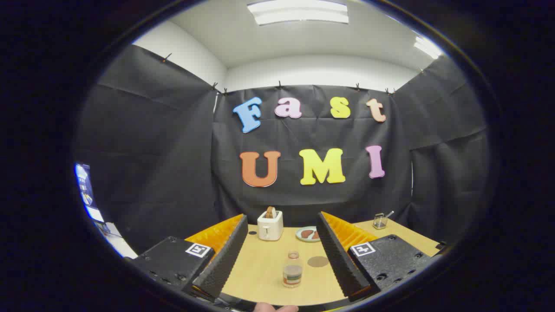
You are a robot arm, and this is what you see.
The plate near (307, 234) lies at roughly 0.770 m from the camera.
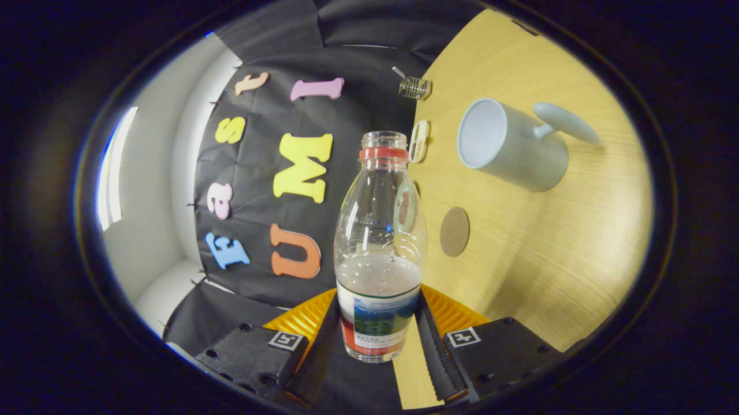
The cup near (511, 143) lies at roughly 0.116 m from the camera.
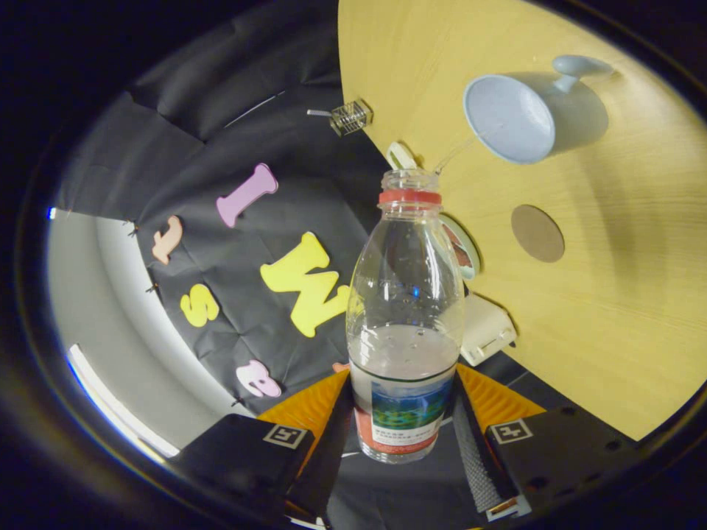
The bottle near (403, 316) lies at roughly 0.093 m from the camera.
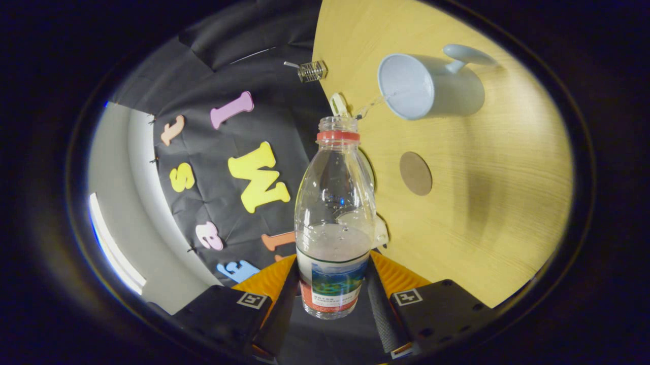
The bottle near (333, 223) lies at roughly 0.094 m from the camera.
